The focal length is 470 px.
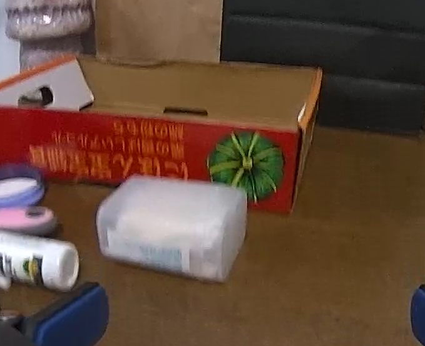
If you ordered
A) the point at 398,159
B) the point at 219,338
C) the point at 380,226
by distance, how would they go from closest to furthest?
the point at 219,338, the point at 380,226, the point at 398,159

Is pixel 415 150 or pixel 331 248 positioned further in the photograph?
pixel 415 150

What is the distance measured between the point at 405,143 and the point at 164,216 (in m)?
0.35

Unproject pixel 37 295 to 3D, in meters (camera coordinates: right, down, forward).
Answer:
(-0.110, 0.075, 0.269)

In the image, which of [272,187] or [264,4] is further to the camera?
[264,4]

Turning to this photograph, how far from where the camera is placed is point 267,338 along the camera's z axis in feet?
0.80

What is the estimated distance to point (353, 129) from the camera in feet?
1.82

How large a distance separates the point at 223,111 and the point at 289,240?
0.29 meters

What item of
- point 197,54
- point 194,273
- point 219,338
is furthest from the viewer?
point 197,54

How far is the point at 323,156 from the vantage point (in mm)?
475

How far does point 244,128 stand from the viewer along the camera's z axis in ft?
1.12

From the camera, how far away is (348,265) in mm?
302

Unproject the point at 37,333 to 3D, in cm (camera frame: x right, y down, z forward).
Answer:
(-3.9, 3.5, 9.4)

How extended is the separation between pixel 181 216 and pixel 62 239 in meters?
0.10

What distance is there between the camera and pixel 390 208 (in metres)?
0.37

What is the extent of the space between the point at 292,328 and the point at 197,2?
0.47 meters

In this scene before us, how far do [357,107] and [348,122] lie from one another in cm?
2.1

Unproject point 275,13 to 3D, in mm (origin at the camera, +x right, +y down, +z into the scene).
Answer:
(73, -193, 537)

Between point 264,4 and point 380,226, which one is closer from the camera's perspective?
point 380,226

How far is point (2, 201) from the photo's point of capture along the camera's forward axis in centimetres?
35.4

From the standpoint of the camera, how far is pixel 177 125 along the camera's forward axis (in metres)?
0.35

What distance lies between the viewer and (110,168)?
39.0 centimetres

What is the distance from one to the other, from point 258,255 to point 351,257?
0.07m
